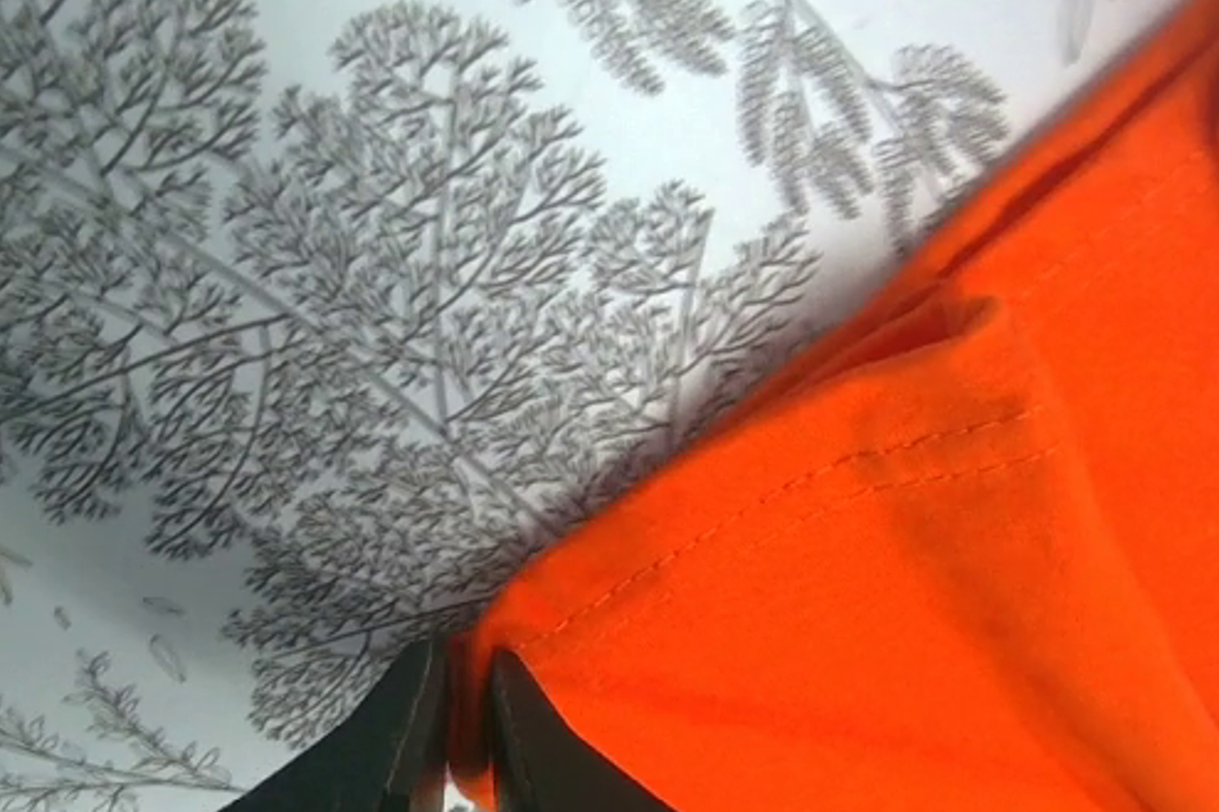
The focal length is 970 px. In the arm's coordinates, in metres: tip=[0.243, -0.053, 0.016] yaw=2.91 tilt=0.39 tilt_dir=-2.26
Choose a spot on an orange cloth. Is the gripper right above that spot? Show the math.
Orange cloth: at (958, 586)
Going straight down, the gripper lands at: (460, 668)
Error right in the picture ≈ 0.076 m
Error up in the picture ≈ 0.012 m
Picture right, in the arm's axes = (cos(yaw), sin(yaw)) = (cos(2.91), sin(2.91)) = (-0.973, 0.230)
Picture up, in the arm's axes = (-sin(yaw), cos(yaw)) = (-0.230, -0.973)
Move = error right * picture right + error up * picture up = 0.076 * (-0.973, 0.230) + 0.012 * (-0.230, -0.973) = (-0.077, 0.006) m
New position = tip + move = (0.243, -0.053) + (-0.077, 0.006) = (0.166, -0.047) m
Length of the move = sqrt((-0.077)^2 + 0.006^2) = 0.077 m
Lined up (within 0.02 m)? 0.077 >= 0.02, so no
